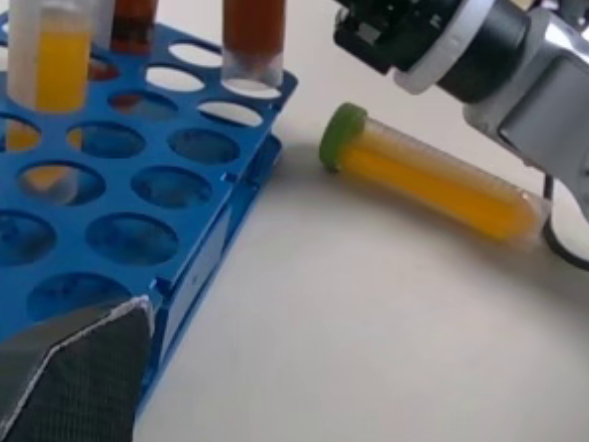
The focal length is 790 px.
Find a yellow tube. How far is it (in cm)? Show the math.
Position in the image: (431, 171)
Opposite edges: (325, 129), (529, 231)
Size in pixels = √((529 − 325)² + (231 − 129)²) = 228 px
Physical size ≈ 11.1 cm
Depth = focal length × physical size ÷ size in pixels = 790 × 11.1 ÷ 228 = 38.5 cm
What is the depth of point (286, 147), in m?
0.406
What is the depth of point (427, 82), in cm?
32.9
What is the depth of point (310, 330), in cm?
29.5
